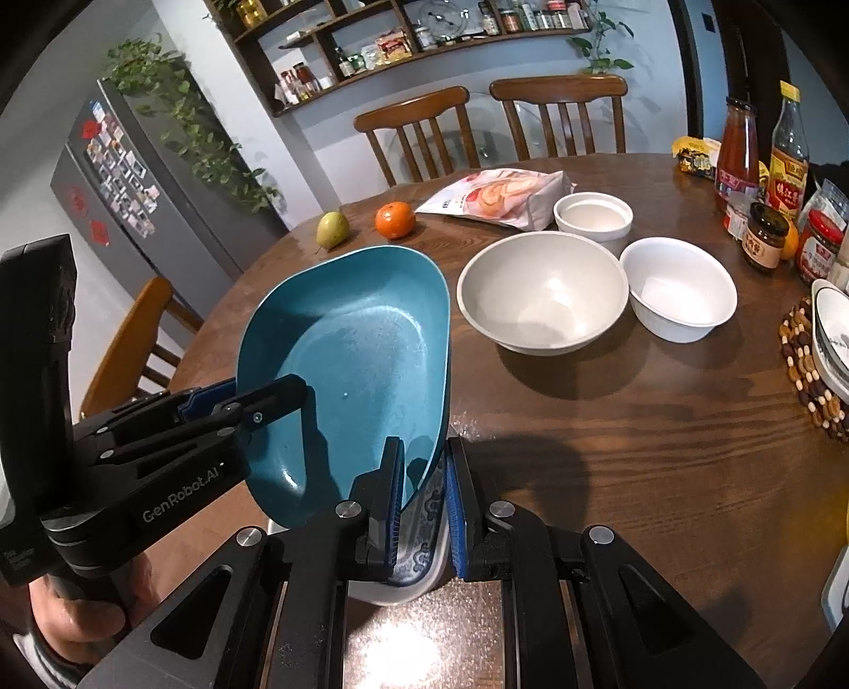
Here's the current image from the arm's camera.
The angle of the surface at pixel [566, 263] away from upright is 34 deg.
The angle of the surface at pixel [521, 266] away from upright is 39 deg.
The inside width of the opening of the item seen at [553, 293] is 13 centimetres.
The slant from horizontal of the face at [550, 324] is 7 deg.
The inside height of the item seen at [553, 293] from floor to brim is 5 centimetres.
